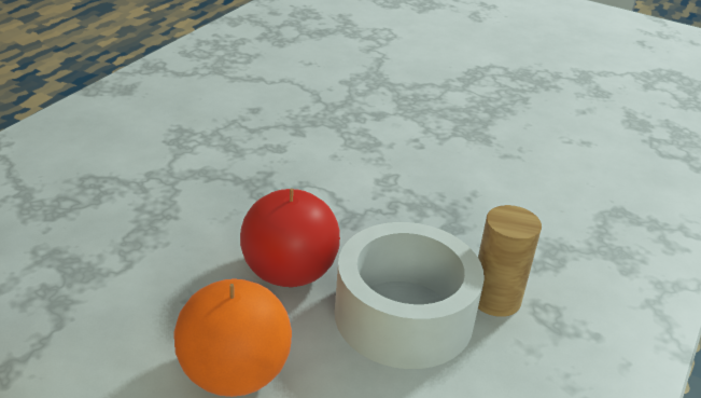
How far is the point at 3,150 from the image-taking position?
0.719m

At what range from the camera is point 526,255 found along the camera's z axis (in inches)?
21.78

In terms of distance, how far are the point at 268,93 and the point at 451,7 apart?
1.164 ft

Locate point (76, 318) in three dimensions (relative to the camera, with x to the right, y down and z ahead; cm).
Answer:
(-19.5, 8.5, 55.5)

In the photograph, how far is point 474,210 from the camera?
0.692 metres

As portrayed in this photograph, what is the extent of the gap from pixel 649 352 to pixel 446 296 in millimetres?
150

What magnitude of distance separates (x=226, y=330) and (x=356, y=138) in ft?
1.140

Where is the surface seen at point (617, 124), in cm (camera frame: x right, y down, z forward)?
(28.3, -7.9, 83.5)

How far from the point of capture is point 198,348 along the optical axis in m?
0.471

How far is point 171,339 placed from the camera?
1.790ft

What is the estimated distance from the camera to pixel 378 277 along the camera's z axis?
60.2 cm

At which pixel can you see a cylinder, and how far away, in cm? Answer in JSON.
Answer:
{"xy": [507, 258], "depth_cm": 55.3}

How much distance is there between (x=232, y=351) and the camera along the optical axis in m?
0.467

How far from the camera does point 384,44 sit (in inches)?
37.73
